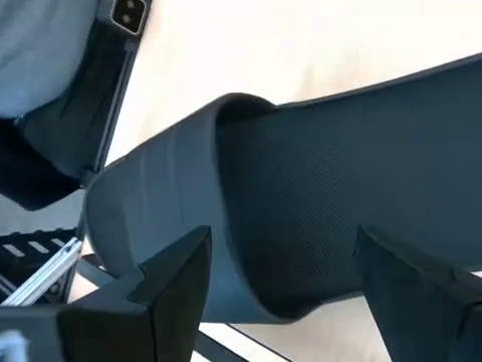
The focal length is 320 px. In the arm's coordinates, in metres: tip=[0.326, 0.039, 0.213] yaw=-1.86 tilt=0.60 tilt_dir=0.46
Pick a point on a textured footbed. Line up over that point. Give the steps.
Textured footbed: pixel (426, 156)
Where the gripper would land: (313, 229)
Offset right in the picture ≈ 0.047 m
Offset up in the picture ≈ 0.032 m
Picture right, in the arm's axes = (cos(yaw), sin(yaw)) = (cos(-1.86), sin(-1.86)) = (-0.285, -0.958)
Picture up, in the arm's axes = (-sin(yaw), cos(yaw)) = (0.958, -0.285)
Move = offset right × picture right + offset up × picture up = 0.047 × (-0.285, -0.958) + 0.032 × (0.958, -0.285) = (0.017, -0.054) m
New position = tip + move = (0.326, 0.039) + (0.017, -0.054) = (0.343, -0.015) m
Length of the move = √(0.017² + (-0.054)²) = 0.057 m
Lined up already (within 0.02 m)? 0.057 ≥ 0.02, so no
